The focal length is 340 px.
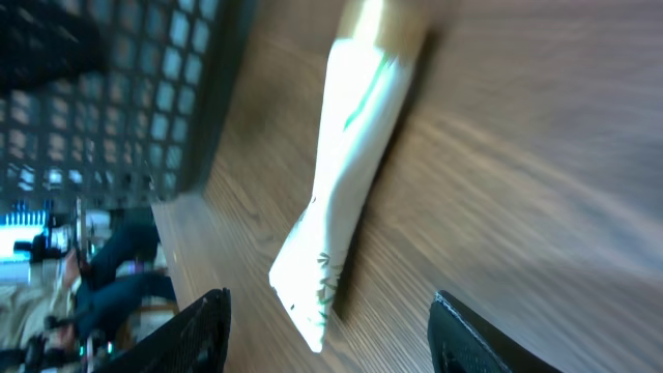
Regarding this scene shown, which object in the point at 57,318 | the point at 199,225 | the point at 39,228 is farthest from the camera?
the point at 39,228

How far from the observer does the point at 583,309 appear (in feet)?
0.431

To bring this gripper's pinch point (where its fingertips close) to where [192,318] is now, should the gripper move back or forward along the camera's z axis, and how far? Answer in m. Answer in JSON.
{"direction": "back", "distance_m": 0.021}

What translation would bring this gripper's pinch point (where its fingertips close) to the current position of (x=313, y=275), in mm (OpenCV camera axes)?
(-9, 18, 103)

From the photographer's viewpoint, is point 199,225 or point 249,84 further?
point 199,225

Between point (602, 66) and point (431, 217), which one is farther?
point (431, 217)

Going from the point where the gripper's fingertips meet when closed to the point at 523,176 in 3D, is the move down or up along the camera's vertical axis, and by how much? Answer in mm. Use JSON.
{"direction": "up", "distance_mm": 39}

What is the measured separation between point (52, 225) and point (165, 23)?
2940 mm

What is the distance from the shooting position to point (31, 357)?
4.753 feet

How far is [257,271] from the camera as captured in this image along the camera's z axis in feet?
1.107

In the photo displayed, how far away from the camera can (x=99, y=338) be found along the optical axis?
169.2cm

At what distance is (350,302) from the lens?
232 millimetres

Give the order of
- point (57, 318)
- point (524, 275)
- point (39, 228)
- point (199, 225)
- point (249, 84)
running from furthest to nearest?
point (39, 228)
point (57, 318)
point (199, 225)
point (249, 84)
point (524, 275)

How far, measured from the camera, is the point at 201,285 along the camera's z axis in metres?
0.458

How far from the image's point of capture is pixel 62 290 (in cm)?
209.9

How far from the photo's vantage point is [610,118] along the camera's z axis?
0.425 ft

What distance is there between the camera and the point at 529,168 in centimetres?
15.1

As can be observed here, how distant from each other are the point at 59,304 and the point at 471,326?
2.596 meters

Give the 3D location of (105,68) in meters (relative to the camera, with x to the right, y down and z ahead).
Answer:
(-0.220, -0.114, 0.327)

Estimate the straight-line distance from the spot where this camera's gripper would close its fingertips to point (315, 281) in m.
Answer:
0.107

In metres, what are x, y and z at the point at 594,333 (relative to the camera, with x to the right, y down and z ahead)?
(0.102, 0.057, 0.128)

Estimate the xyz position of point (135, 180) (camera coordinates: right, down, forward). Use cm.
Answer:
(-23.7, -0.5, 41.0)

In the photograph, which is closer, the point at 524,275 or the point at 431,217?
the point at 524,275

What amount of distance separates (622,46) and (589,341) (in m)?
0.115

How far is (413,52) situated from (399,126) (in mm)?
46

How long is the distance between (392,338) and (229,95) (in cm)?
34.5

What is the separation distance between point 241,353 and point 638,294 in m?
0.336
